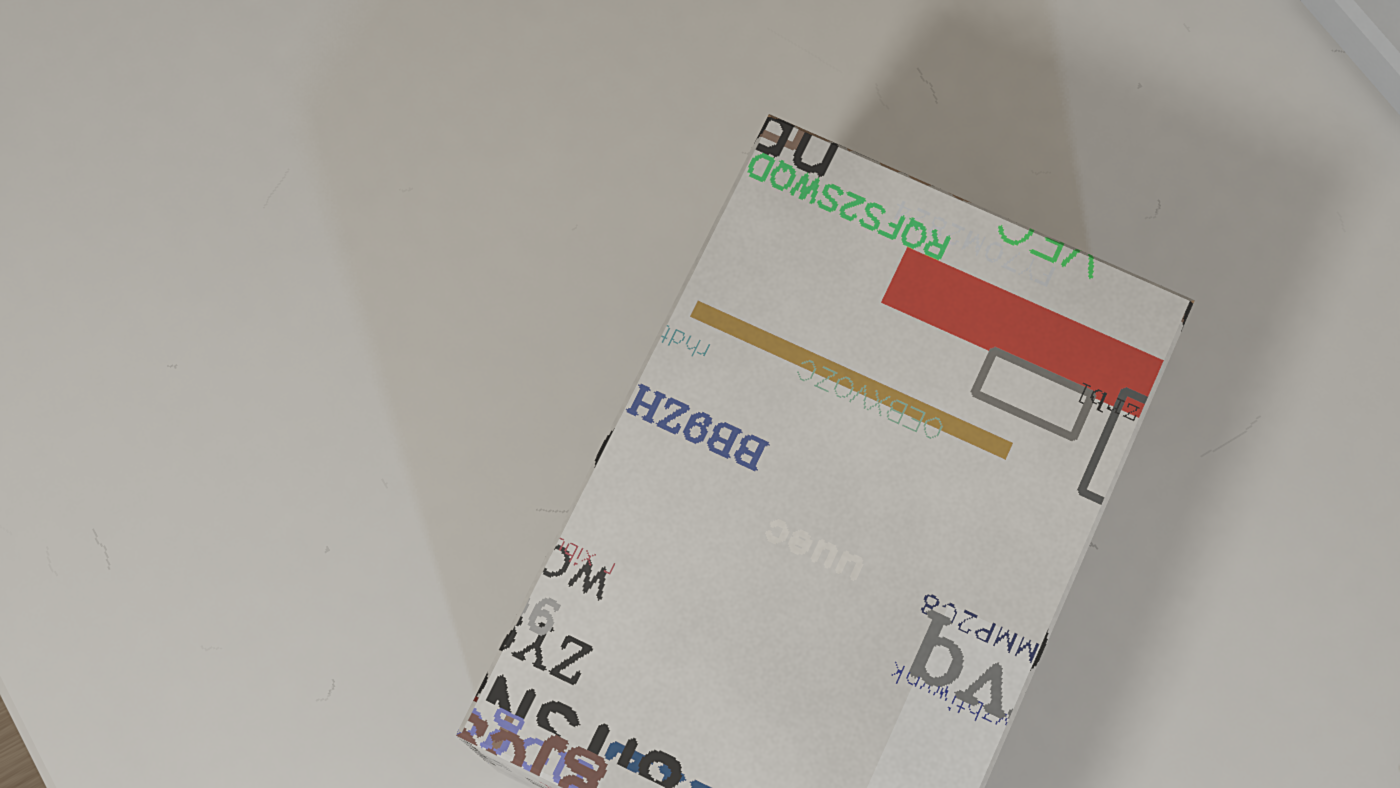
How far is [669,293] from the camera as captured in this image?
397 millimetres

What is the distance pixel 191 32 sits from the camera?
41.2 centimetres

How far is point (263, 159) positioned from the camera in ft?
1.328

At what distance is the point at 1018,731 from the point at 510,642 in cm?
11.1

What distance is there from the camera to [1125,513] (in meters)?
0.385

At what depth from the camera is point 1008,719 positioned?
0.307 metres

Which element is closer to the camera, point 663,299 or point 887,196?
point 887,196

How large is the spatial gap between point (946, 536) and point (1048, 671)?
7.3cm

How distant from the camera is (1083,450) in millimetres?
319

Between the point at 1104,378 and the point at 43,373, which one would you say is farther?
the point at 43,373

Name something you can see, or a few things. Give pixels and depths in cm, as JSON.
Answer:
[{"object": "box", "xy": [831, 496], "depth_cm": 31.7}]

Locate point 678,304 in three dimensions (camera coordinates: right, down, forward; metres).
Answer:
(-0.003, -0.015, 0.326)

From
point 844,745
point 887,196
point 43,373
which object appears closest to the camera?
point 844,745

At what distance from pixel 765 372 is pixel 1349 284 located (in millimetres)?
141

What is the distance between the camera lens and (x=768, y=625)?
31.2 centimetres

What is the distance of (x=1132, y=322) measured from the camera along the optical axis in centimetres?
32.5

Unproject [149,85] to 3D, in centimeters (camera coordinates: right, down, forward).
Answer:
(-11.2, -6.3, 40.9)
